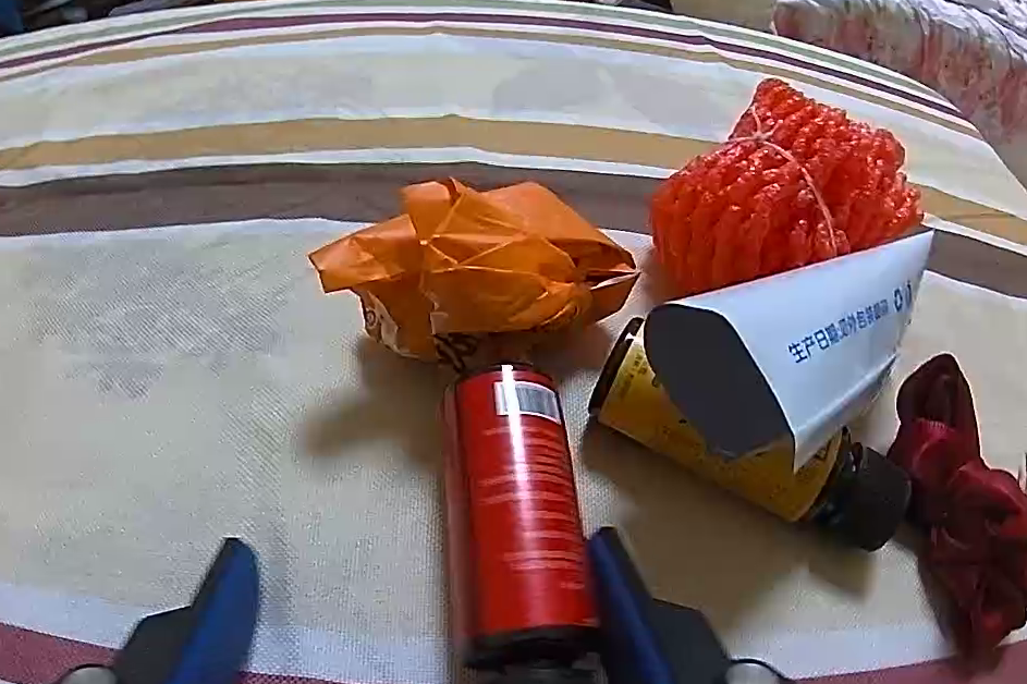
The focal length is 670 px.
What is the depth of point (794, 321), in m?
0.097
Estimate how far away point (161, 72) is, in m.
0.254
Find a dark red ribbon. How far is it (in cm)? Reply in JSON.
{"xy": [980, 515], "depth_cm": 10.0}
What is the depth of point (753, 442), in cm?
9.6
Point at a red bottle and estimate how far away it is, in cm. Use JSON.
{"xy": [514, 539], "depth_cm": 10.5}
